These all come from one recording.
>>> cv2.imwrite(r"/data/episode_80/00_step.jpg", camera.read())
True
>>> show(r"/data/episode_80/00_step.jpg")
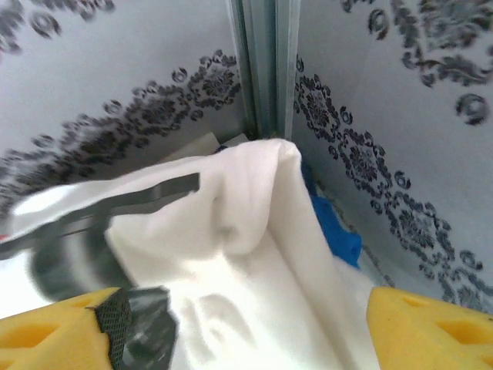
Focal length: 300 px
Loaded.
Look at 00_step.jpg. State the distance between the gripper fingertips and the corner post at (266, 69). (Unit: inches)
Distance is 8in.
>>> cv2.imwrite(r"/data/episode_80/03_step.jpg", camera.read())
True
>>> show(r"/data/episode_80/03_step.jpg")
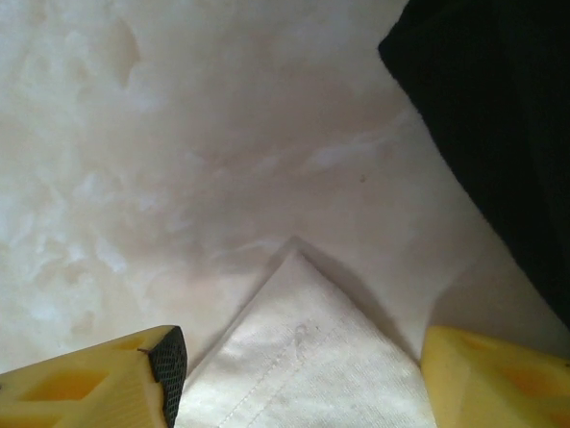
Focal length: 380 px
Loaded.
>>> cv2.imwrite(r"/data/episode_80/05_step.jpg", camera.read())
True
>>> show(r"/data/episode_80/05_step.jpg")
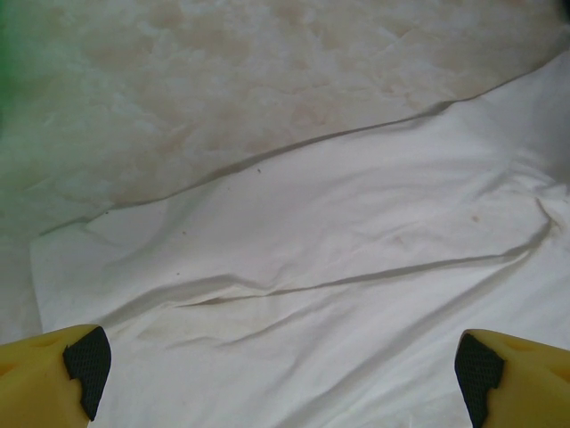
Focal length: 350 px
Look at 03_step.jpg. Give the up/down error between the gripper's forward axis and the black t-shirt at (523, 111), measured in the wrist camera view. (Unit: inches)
Roughly 2in up.
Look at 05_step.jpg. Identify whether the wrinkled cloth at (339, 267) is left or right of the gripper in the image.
Easy: right.
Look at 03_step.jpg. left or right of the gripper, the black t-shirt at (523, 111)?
Right, judging by the image.
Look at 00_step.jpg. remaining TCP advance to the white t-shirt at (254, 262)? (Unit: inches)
About 1in along the axis.
